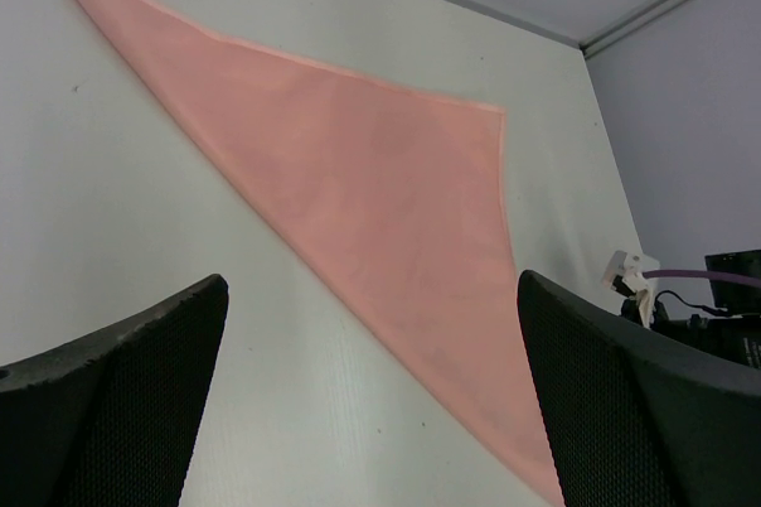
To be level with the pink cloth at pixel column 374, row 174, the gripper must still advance 26.6 centimetres.
